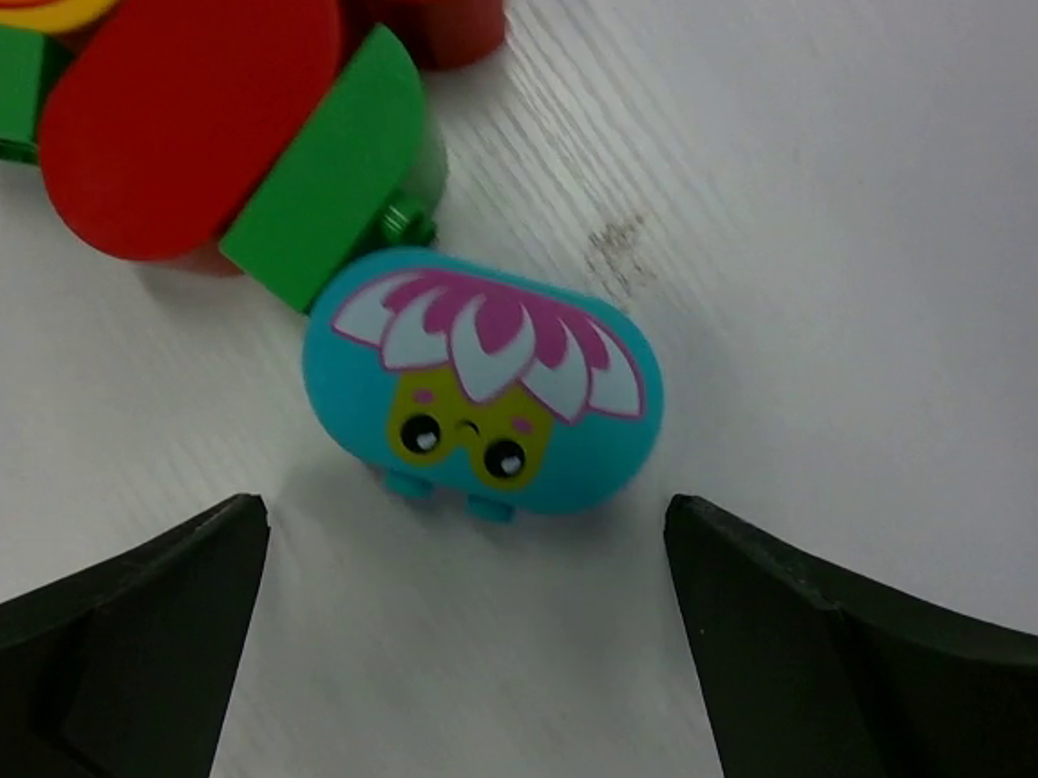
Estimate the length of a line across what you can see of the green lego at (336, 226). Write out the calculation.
Real size ~ 4.0 cm
Opposite edges: (284, 299), (425, 104)
Size in the image = sqrt((425 - 284)**2 + (299 - 104)**2) = 241 px
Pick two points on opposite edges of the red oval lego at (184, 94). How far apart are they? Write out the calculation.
Real size ~ 3.8 cm
Opposite edges: (100, 30), (273, 161)
Size in the image = sqrt((273 - 100)**2 + (161 - 30)**2) = 217 px
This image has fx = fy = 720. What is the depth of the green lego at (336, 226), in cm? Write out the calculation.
Depth = focal length * real size / size in the image = 720 * 4.0 / 241 = 12.0 cm
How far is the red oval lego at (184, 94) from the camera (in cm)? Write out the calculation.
Depth = focal length * real size / size in the image = 720 * 3.8 / 217 = 12.6 cm
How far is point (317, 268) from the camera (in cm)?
12.2
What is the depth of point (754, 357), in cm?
14.7
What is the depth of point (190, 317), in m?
0.157
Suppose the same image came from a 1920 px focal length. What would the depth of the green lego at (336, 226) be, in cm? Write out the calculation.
Depth = focal length * real size / size in the image = 1920 * 4.0 / 241 = 31.9 cm
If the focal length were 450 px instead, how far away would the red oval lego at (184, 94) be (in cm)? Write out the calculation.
Depth = focal length * real size / size in the image = 450 * 3.8 / 217 = 7.9 cm
